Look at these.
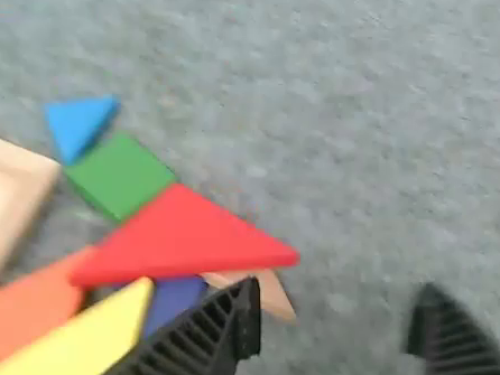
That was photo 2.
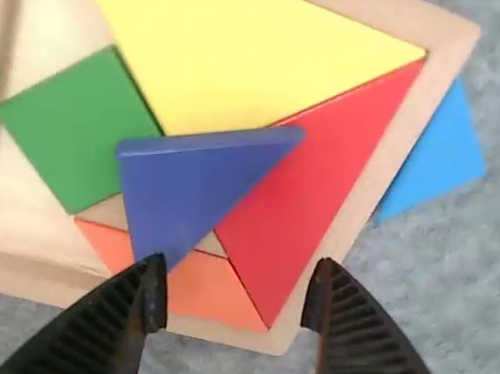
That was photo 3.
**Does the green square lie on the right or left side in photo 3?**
left

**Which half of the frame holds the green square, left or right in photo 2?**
left

